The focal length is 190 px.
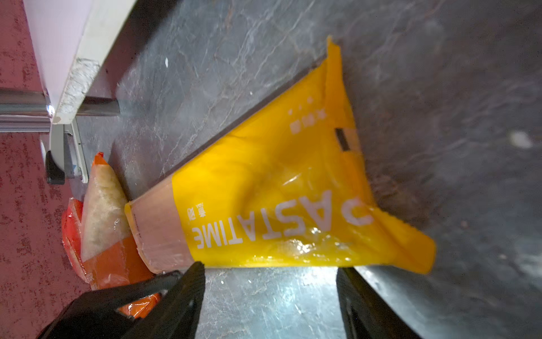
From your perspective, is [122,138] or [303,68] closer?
[303,68]

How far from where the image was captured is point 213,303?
0.191m

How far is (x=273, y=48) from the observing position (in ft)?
0.373

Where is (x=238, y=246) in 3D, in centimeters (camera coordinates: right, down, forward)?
(-1.7, 4.6, 11.5)

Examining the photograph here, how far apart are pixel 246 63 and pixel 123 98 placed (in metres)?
0.220

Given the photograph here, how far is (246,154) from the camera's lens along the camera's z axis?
0.102 metres

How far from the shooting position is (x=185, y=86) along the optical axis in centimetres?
17.0

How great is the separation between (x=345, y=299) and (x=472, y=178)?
68mm

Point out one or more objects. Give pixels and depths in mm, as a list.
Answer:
- bright glare (321, 278): 116 mm

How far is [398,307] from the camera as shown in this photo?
0.304ft

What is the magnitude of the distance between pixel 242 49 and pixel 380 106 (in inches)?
3.65

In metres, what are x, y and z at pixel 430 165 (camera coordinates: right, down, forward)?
(0.067, 0.000, 0.079)

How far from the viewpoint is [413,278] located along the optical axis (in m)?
0.087

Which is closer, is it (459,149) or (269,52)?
(459,149)

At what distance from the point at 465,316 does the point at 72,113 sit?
348mm

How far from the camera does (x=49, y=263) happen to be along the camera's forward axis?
21.42 inches

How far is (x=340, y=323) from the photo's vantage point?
112 mm
